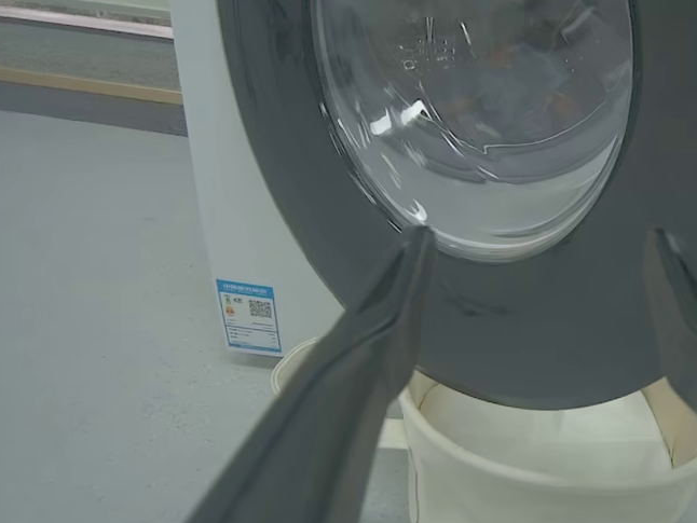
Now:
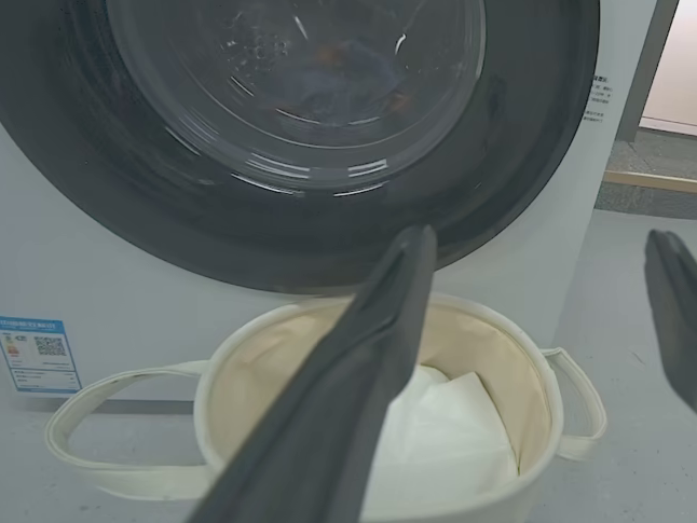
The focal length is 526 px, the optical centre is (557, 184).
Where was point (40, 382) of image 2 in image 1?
[248, 339]
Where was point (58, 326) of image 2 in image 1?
[269, 291]
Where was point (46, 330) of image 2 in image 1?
[259, 294]
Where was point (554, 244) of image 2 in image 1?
out of view
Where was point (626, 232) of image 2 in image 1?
out of view
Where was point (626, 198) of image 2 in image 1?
out of view
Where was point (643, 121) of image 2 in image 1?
out of view
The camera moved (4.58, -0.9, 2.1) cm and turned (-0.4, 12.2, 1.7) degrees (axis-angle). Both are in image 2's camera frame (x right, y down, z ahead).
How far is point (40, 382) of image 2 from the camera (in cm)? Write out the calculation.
Match in image 1: (248, 339)
Lens distortion: too large to triangulate
Depth ~ 52.2 cm
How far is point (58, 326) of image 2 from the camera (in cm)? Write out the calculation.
Match in image 1: (269, 291)
Lens distortion: too large to triangulate
Depth ~ 49.9 cm
